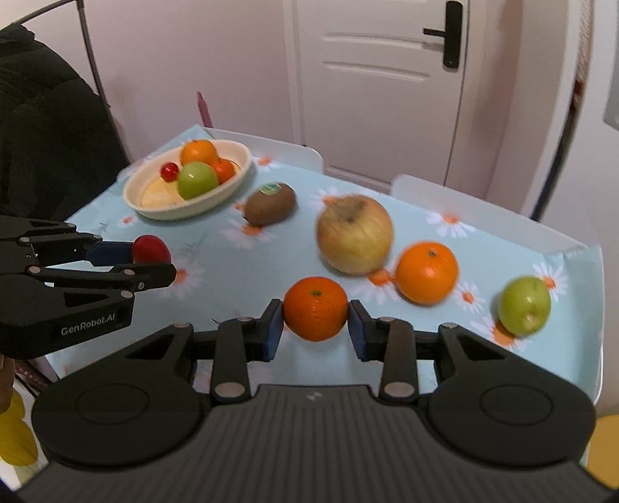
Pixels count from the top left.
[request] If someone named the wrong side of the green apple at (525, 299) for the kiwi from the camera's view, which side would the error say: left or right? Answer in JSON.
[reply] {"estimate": "right"}
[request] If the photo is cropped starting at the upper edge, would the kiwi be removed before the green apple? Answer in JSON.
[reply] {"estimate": "yes"}
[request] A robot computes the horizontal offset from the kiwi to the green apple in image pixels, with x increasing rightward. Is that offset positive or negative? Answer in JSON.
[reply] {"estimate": "positive"}
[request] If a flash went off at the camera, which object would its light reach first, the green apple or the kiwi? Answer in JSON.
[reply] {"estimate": "the green apple"}
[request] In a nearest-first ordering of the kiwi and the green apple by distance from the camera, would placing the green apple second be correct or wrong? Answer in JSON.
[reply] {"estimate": "wrong"}
